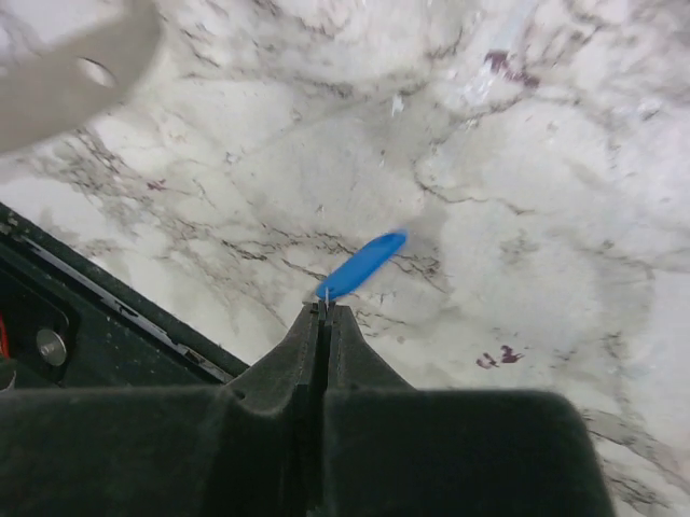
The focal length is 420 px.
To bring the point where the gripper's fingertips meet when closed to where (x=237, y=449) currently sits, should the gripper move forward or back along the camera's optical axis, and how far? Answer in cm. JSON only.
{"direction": "back", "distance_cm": 10.8}

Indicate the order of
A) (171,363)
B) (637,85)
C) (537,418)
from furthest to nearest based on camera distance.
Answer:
(171,363)
(637,85)
(537,418)

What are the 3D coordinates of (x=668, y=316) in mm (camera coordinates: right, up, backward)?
(138, -23, -180)

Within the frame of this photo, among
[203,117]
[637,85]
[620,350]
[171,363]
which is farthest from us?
[171,363]

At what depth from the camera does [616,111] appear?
6.63 inches

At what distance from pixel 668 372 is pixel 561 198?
0.298 ft

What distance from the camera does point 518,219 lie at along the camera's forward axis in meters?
0.19

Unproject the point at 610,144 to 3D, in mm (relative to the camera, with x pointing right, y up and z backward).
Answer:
(108, 48, -172)

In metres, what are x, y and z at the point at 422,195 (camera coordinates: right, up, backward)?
(0.035, 0.032, -0.203)

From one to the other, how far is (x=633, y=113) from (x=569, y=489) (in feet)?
0.61

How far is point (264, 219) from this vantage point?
9.25 inches

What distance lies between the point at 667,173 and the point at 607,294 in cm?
5.5

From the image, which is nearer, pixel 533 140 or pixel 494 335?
pixel 533 140

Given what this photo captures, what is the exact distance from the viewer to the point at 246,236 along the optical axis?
0.24 metres

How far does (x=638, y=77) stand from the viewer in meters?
0.16

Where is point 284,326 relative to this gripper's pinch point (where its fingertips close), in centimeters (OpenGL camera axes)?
(-3.2, -1.9, -9.9)

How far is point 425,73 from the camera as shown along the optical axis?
0.19m

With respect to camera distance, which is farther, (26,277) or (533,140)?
(26,277)

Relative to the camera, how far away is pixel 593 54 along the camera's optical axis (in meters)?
0.17

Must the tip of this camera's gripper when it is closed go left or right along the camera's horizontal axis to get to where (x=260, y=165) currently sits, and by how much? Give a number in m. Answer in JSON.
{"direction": "left", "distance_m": 0.042}

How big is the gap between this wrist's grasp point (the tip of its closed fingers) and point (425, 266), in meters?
0.08

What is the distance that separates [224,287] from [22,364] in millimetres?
216

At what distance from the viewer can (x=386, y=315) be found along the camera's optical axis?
22.4 centimetres

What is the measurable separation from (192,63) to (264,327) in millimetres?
153

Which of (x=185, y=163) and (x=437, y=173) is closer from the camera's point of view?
(x=437, y=173)

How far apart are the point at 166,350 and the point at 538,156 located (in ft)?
0.85

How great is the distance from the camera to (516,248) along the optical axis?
0.636 feet
